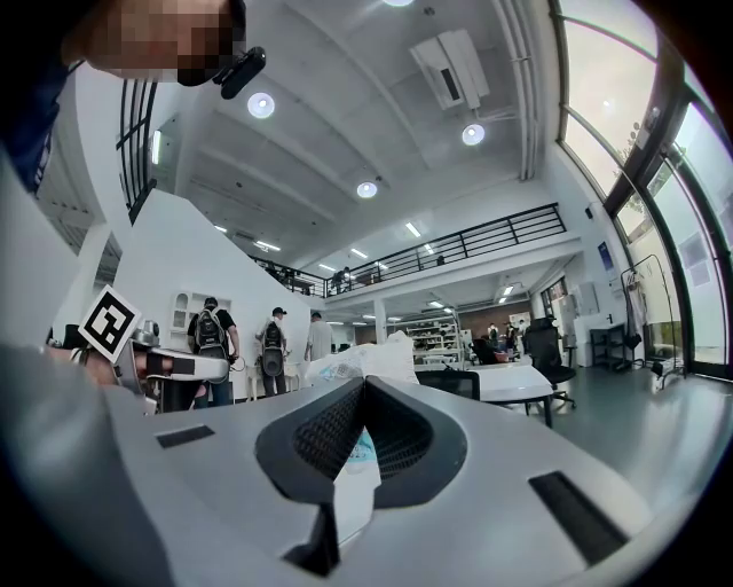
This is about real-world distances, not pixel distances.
How far apart, point to point, are the spot at pixel [343, 185] and the spot at pixel [469, 190]?
Answer: The distance of the spot at pixel [343, 185] from the spot at pixel [469, 190] is about 12.9 ft.
What distance is the spot at pixel [469, 190] from the camera at?
Answer: The spot at pixel [469, 190] appears at a camera distance of 13.1 ft.
Tell me the distance from the viewpoint to the spot at pixel [343, 185].
Answer: Relative to the camera, the spot at pixel [343, 185] sits at a depth of 17.2 ft.
